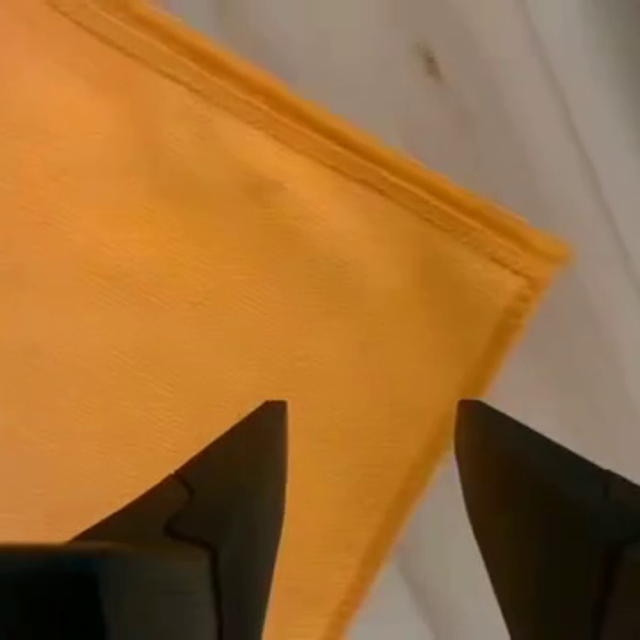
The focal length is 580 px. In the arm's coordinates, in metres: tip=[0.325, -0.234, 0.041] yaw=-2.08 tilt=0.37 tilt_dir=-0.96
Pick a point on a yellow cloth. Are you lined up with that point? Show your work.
Yellow cloth: at (95, 251)
Where the gripper would land: (344, 391)
Offset right in the picture ≈ -0.060 m
Offset up in the picture ≈ 0.034 m
Picture right, in the arm's axes = (cos(yaw), sin(yaw)) = (cos(-2.08), sin(-2.08)) = (-0.487, -0.873)
Picture up, in the arm's axes = (-sin(yaw), cos(yaw)) = (0.873, -0.487)
Move = offset right × picture right + offset up × picture up = -0.060 × (-0.487, -0.873) + 0.034 × (0.873, -0.487) = (0.059, 0.036) m
Goal = tip + move = (0.325, -0.234) + (0.059, 0.036) = (0.384, -0.198) m
Length of the move = √(0.059² + 0.036²) = 0.069 m
Lined up (within 0.02 m)? 0.069 ≥ 0.02, so no
